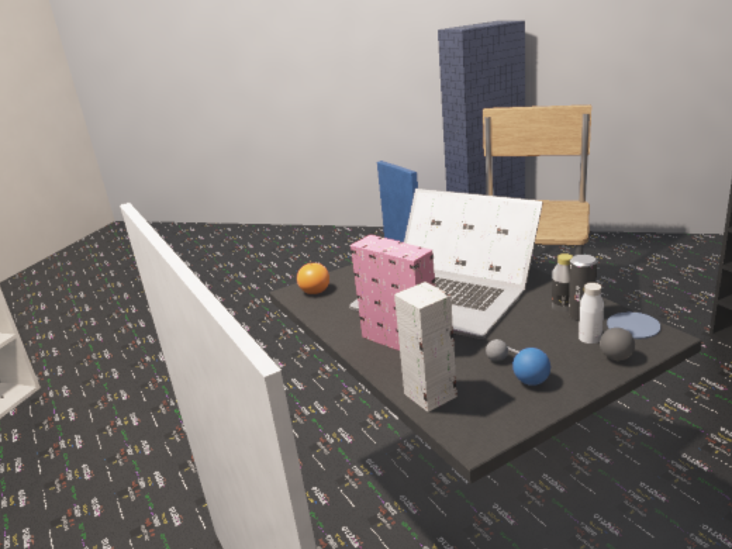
how far apart the bottle at [560, 283] and the ball at [531, 366]
Answer: 0.3 m.
Distance from camera to the bottle at [560, 283] minus distance to the ball at [531, 366]: what is it?
Answer: 0.2 m.
Report the depth value at pixel [465, 356].
Answer: 1.2 m.
Depth reading at pixel [297, 348]?
Answer: 2.6 m.
